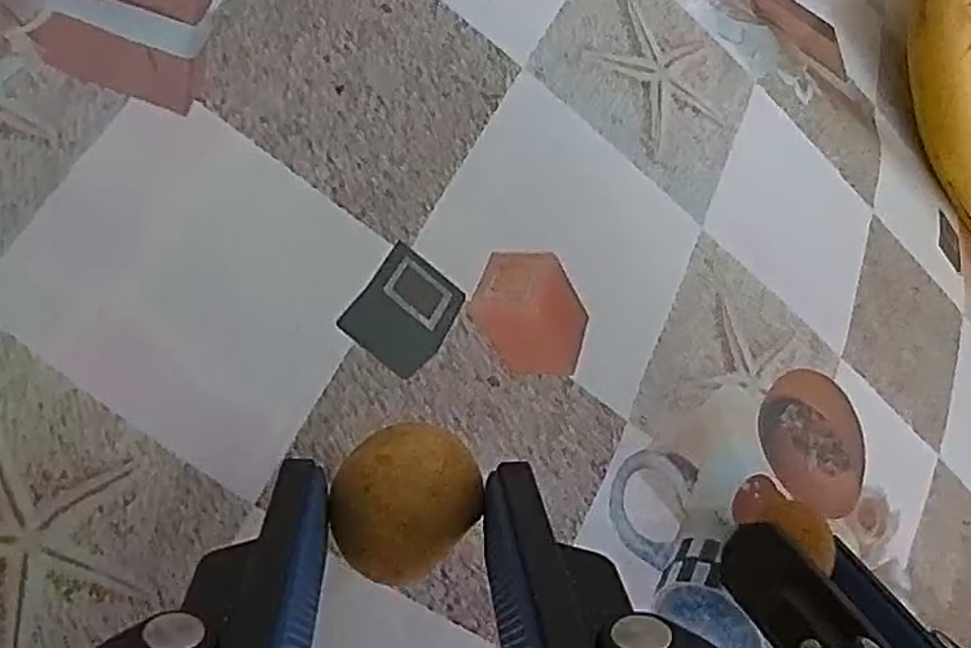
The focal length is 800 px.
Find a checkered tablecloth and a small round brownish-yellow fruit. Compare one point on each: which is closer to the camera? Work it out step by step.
Checkered tablecloth: at (150, 191), depth: about 15.2 cm
Small round brownish-yellow fruit: at (409, 502), depth: about 11.8 cm
Compare the depths: 11.8 < 15.2
Closer: small round brownish-yellow fruit
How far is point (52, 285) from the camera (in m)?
0.14
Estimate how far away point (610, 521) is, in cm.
17.2
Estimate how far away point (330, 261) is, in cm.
16.3
